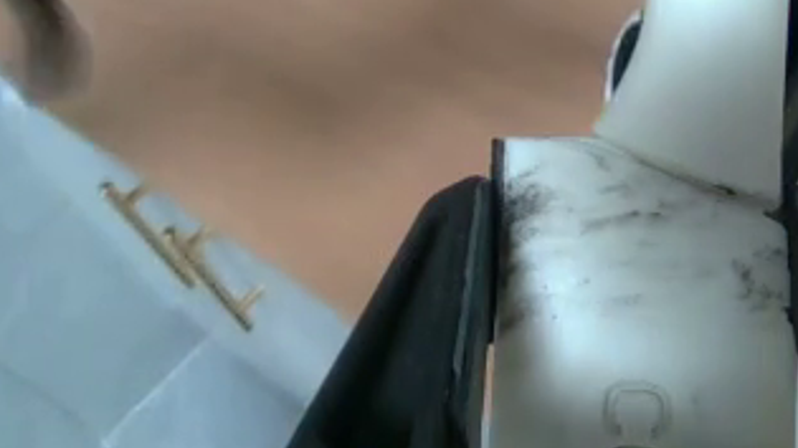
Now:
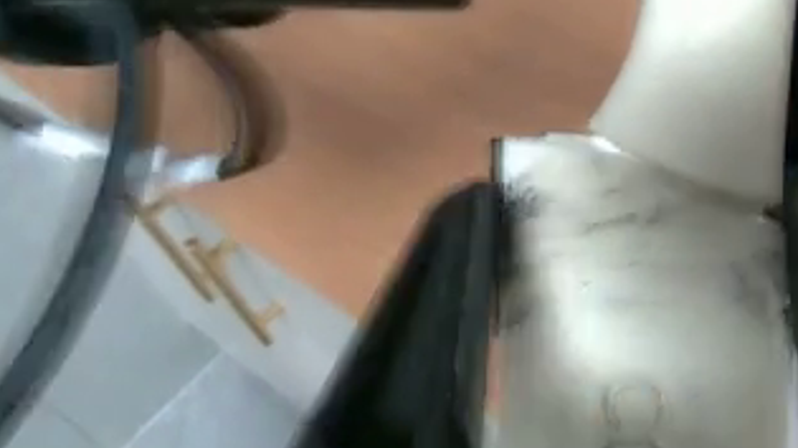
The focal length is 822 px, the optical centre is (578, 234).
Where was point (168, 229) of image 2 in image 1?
[146, 217]
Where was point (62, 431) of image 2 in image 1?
[50, 415]
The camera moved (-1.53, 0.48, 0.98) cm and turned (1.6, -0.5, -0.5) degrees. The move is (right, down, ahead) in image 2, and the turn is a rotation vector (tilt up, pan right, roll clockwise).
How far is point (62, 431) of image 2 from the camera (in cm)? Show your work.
In image 1: (50, 415)
Lens distortion: too large to triangulate
Depth by eye ≈ 115.7 cm
